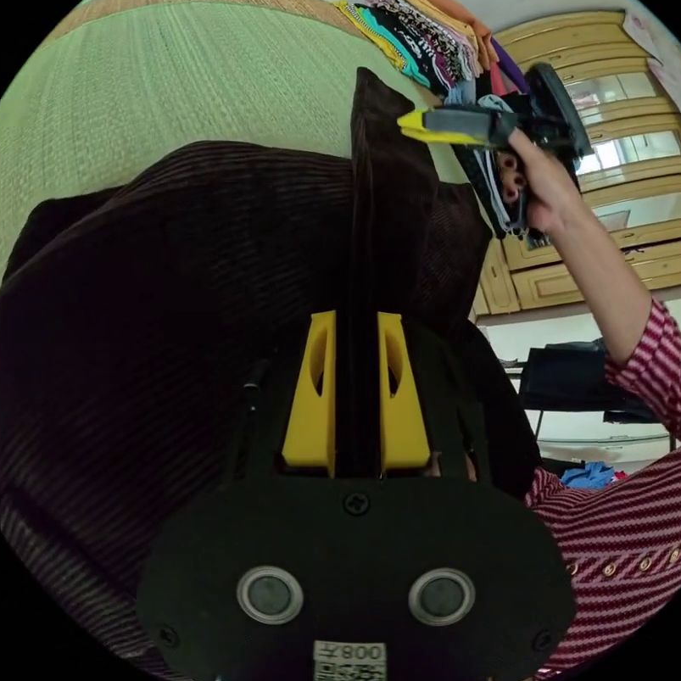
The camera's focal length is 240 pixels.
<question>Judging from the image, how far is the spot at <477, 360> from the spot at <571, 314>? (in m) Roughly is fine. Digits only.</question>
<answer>1.44</answer>
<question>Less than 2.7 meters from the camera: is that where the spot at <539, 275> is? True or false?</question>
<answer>True.</answer>
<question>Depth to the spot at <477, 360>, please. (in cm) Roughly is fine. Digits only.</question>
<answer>31</answer>
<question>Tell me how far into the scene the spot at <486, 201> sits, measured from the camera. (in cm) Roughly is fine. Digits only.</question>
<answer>50</answer>
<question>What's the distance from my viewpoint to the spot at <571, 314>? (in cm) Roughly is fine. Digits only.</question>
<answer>104</answer>
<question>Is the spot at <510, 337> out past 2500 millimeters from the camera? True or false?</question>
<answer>False.</answer>
